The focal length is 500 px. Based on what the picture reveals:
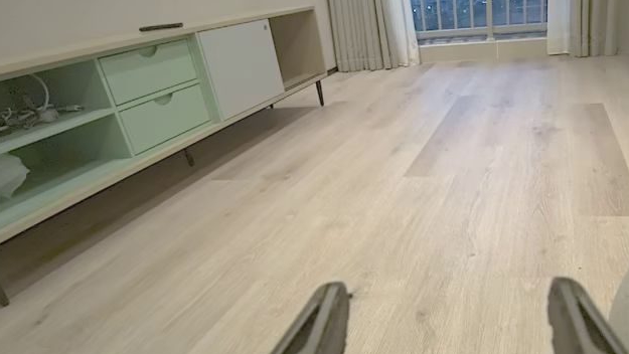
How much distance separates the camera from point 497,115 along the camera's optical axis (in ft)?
7.008

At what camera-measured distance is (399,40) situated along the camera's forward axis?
12.005ft

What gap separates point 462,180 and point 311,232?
0.499m

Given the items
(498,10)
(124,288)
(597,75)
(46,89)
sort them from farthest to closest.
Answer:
(498,10), (597,75), (46,89), (124,288)

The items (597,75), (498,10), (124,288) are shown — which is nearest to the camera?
(124,288)

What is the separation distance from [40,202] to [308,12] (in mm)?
1663

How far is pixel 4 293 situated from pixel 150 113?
64.5 cm

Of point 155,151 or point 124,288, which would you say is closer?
point 124,288

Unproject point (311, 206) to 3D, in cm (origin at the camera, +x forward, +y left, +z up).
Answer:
(154.8, 0.5, -9.2)

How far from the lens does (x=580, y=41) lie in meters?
3.172

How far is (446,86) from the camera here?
282.8 cm

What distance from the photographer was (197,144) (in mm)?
2455

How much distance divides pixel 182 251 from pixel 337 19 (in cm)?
274.0

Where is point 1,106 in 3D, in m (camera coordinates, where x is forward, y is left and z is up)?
(1.540, 0.793, 0.178)

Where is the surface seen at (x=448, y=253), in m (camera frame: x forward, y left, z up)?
(1.124, -0.305, -0.180)

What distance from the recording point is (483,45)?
11.541 ft

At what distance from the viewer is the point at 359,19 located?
12.184ft

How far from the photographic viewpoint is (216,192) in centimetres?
182.7

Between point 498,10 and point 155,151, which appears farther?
point 498,10

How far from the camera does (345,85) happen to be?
3313 millimetres

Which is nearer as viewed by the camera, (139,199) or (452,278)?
(452,278)

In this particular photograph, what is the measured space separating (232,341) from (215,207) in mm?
723

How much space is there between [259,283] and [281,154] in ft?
3.177
